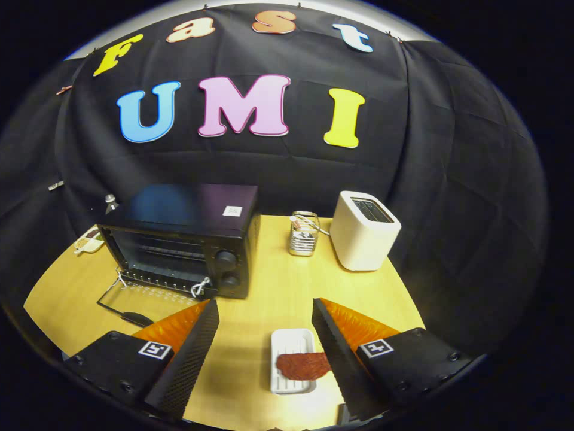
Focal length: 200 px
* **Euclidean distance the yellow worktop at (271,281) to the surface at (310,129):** 25.7 inches
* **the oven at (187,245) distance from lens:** 17.1 inches
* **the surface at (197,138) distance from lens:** 26.3 inches
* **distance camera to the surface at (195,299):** 13.9 inches
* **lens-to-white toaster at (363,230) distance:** 16.3 inches
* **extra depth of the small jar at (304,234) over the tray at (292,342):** 10.8 inches
